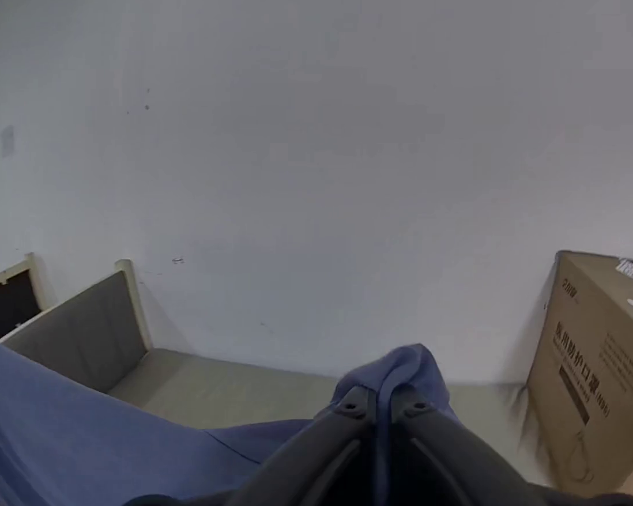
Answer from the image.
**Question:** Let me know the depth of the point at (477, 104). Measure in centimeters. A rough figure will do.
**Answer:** 73

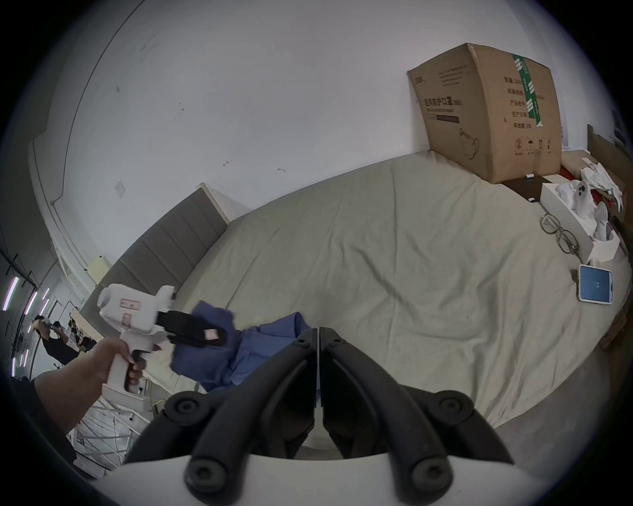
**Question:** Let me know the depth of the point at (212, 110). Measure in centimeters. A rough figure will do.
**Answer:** 84

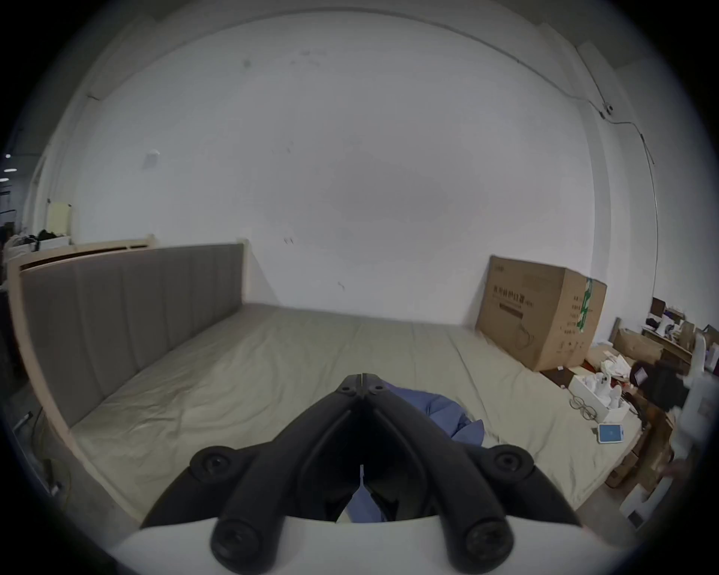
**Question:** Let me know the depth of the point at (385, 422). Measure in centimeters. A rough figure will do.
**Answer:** 7

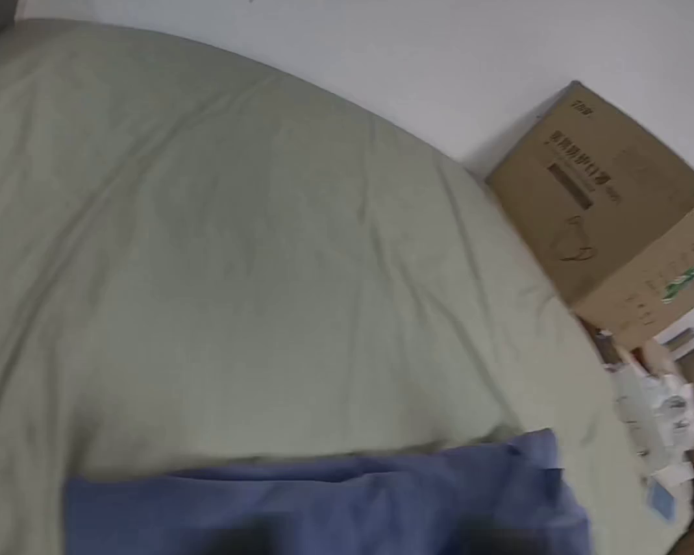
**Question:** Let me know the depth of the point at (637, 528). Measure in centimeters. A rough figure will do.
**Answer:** 37

